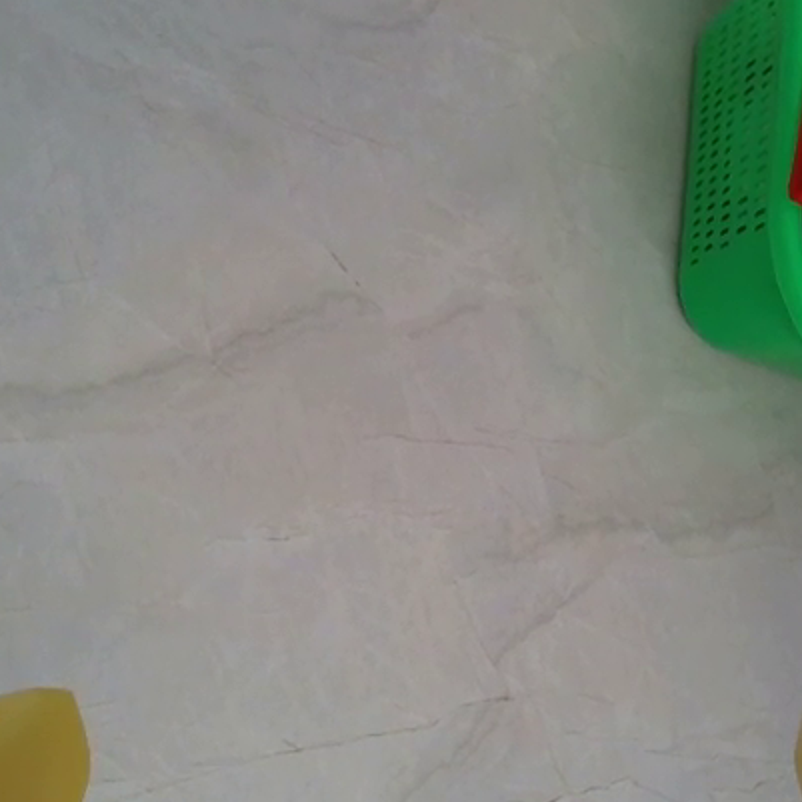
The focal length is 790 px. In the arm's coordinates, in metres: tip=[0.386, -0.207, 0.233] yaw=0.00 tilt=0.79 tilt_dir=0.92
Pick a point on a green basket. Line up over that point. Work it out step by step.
Green basket: pixel (751, 299)
Where the gripper would land: (120, 615)
Gap right in the picture ≈ 0.258 m
Gap up in the picture ≈ 0.135 m
Picture right, in the arm's axes = (cos(yaw), sin(yaw)) = (cos(0.00), sin(0.00)) = (1.000, 0.000)
Picture up, in the arm's axes = (-sin(yaw), cos(yaw)) = (0.000, 1.000)
Move = gap right × picture right + gap up × picture up = 0.258 × (1.000, 0.000) + 0.135 × (0.000, 1.000) = (0.258, 0.135) m
Goal = tip + move = (0.386, -0.207) + (0.258, 0.135) = (0.644, -0.072) m
Distance to move = √(0.258² + 0.135²) = 0.291 m
Already lined up (within 0.02 m)? 0.291 ≥ 0.02, so no
